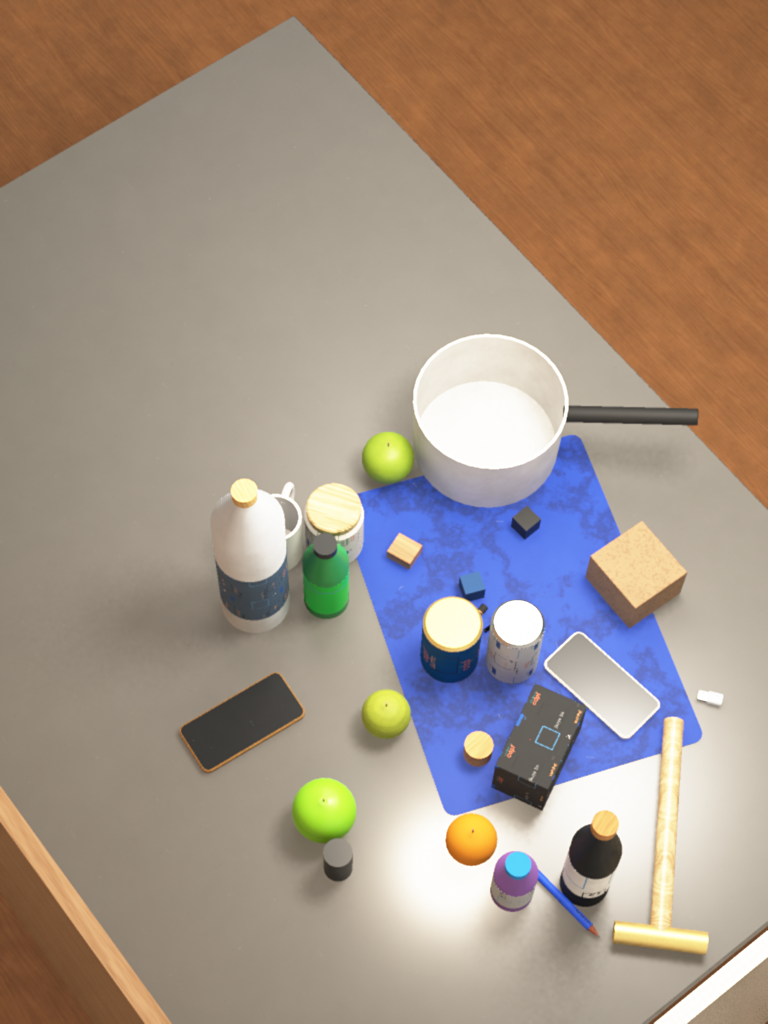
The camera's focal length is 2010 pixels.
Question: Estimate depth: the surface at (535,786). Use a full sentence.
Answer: Measured from the camera, the surface at (535,786) is 7.9 ft away.

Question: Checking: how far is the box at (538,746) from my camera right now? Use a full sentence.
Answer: In camera coordinates, the box at (538,746) has a depth of 8.0 ft.

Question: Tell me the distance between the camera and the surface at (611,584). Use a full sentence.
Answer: In this image, the depth of the surface at (611,584) is roughly 8.4 ft.

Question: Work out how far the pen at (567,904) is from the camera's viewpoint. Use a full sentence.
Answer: From the viewpoint of this photo, the pen at (567,904) is 7.9 ft away.

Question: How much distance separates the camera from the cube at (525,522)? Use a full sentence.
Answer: The distance between the camera and the cube at (525,522) comes out to 8.6 ft.

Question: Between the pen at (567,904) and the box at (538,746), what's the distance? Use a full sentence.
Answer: distance from the pen at (567,904) to the box at (538,746) is roughly 0.6 ft

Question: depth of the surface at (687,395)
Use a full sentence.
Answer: The z-distance from the camera to the surface at (687,395) is 11.5 ft.

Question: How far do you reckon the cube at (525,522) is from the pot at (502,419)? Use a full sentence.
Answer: The straight-line distance between the cube at (525,522) and the pot at (502,419) is 0.6 ft.

